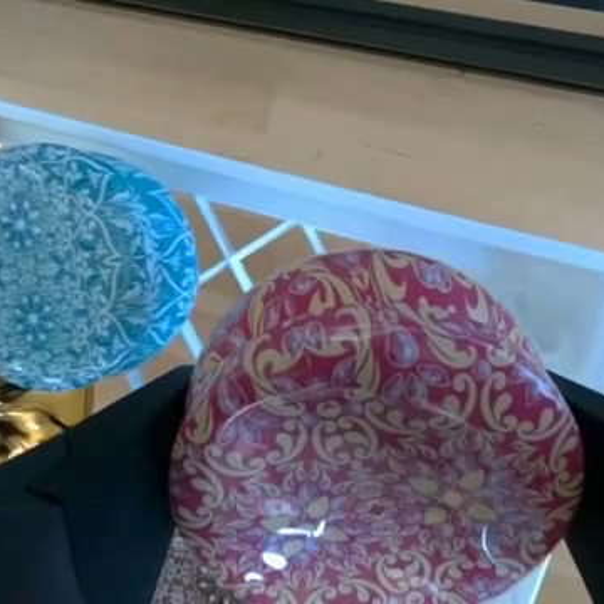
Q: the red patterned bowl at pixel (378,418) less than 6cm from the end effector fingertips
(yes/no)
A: yes
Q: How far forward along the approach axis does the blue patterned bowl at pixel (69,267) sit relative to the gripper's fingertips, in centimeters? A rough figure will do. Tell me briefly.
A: Still 3cm.
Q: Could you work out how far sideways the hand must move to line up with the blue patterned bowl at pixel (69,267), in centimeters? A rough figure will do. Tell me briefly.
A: About 7cm to the left, I think.
